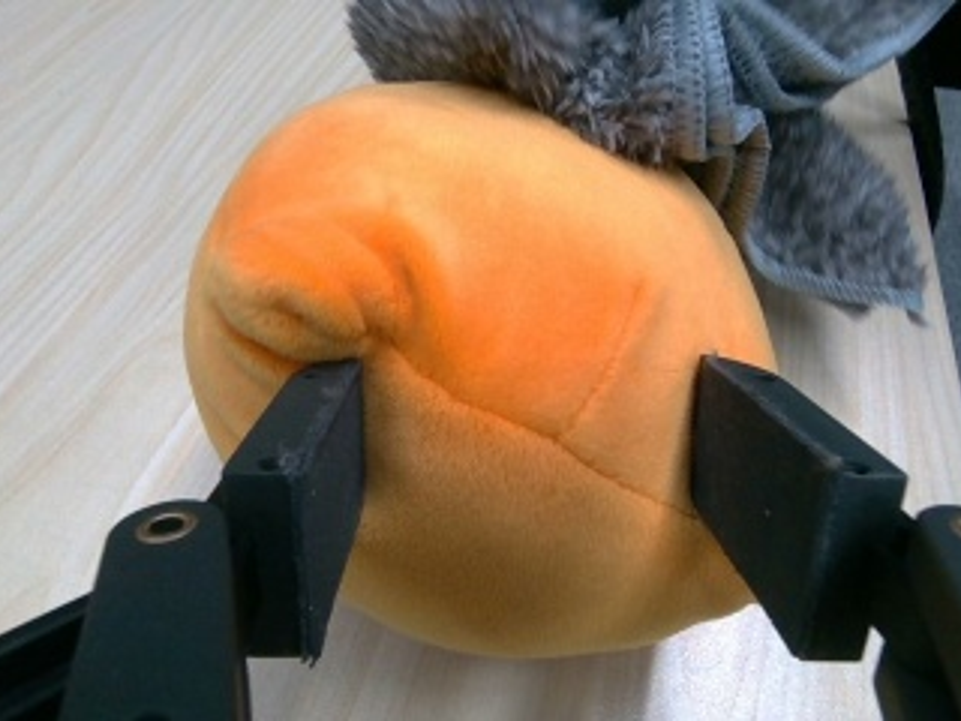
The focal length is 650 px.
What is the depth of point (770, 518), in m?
0.08
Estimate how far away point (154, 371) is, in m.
0.21
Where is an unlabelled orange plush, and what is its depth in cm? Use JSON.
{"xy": [482, 362], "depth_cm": 9.0}
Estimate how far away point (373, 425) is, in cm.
9.4
